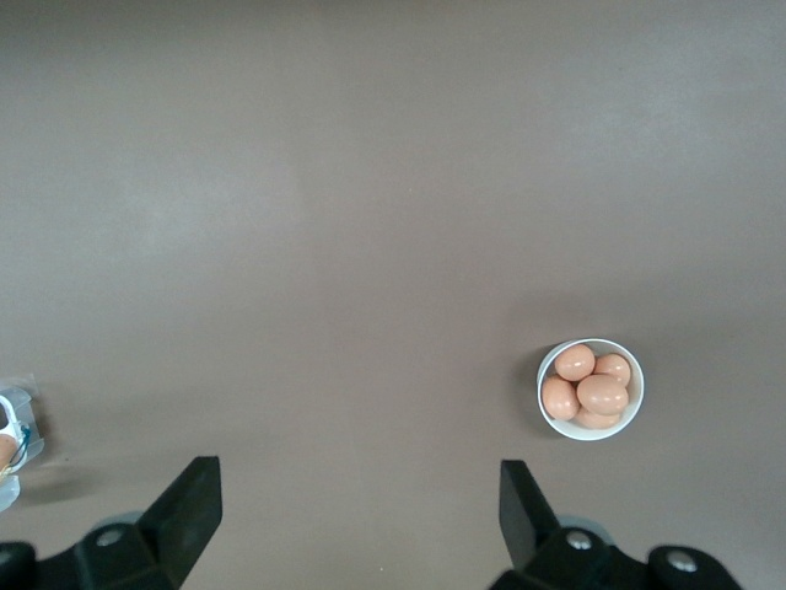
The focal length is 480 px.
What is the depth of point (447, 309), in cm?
56.0
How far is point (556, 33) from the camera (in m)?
0.512
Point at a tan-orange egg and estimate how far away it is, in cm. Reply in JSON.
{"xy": [560, 402], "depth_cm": 52.0}
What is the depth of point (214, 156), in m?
0.540
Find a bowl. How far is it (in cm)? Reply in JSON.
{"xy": [602, 347], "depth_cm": 54.0}
